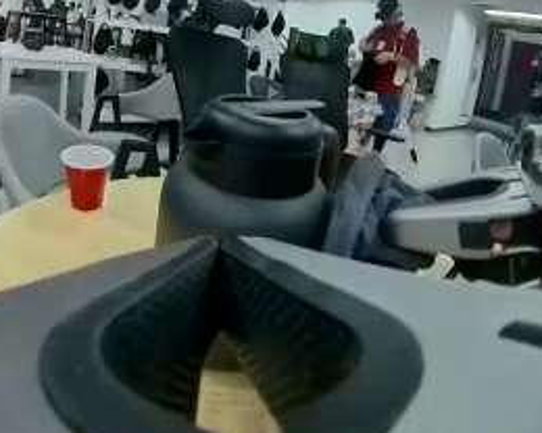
1. The spot at (88,150) and the spot at (392,96): which of them is farther from the lens?
The spot at (392,96).
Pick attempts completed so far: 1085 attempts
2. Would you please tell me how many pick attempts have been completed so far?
So far, 1085 pick attempts have been completed.
3. Tell me the distance from the viewpoint to the kettle seen at (255,175). Answer in m.
0.206 meters.
4. Can you tell me which is farther away, the red cup seen at (86,175) or the spot at (445,80)?
The spot at (445,80).
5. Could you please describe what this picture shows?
A gripper's view of a light wooden-looking table with a dark kettle, a red cup and a dark bluish cloth, in a room with chairs and someone in a red top in the background.
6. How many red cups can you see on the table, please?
There is one red cup on the table.
7. How far does the camera sit from the spot at (92,105)? Answer in m.
1.645 meters.
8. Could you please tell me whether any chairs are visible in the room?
Yes, there are.
